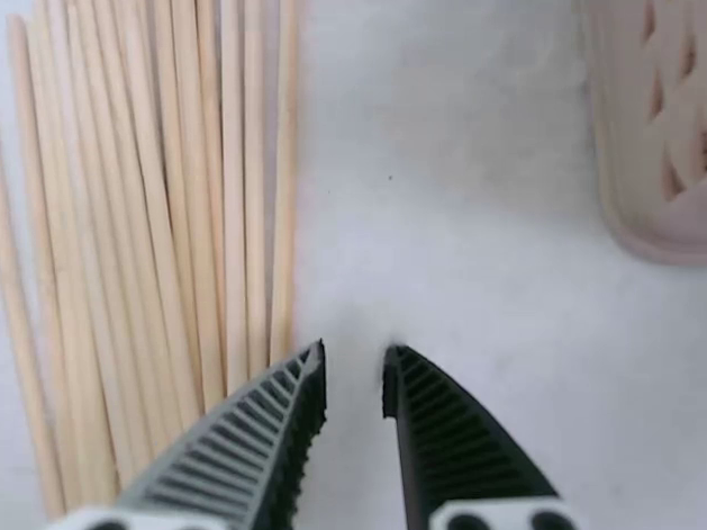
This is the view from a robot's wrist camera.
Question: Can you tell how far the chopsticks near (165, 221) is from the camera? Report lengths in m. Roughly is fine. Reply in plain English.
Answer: The chopsticks near (165, 221) is at a depth of 0.17 metres.

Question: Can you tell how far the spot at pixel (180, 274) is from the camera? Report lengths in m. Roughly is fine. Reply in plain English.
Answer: The spot at pixel (180, 274) is at a depth of 0.17 metres.

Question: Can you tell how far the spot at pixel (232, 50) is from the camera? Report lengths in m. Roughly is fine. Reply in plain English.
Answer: The spot at pixel (232, 50) is at a depth of 0.17 metres.

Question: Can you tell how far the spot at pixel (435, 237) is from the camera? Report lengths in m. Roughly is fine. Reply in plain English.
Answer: The spot at pixel (435, 237) is at a depth of 0.15 metres.

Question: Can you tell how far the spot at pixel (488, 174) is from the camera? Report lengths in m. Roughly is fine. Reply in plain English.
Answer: The spot at pixel (488, 174) is at a depth of 0.15 metres.

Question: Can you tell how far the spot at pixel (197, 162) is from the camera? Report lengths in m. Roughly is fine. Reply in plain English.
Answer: The spot at pixel (197, 162) is at a depth of 0.17 metres.

